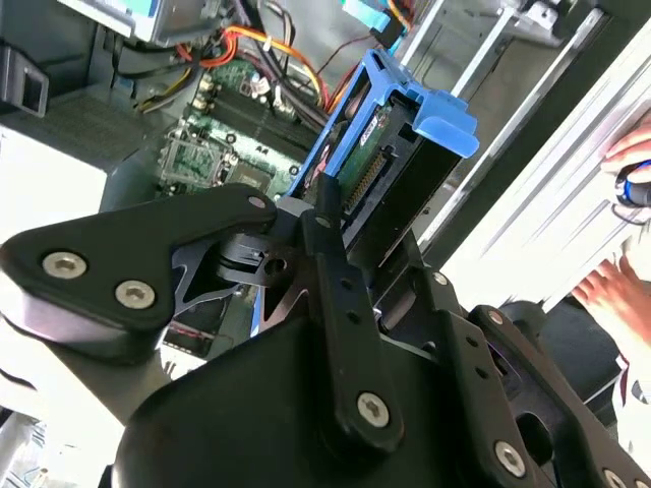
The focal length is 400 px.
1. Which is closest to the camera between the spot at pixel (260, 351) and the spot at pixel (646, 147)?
The spot at pixel (260, 351).
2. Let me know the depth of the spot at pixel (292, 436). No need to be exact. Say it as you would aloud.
Six centimetres.
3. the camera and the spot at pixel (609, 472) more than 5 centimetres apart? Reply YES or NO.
YES.
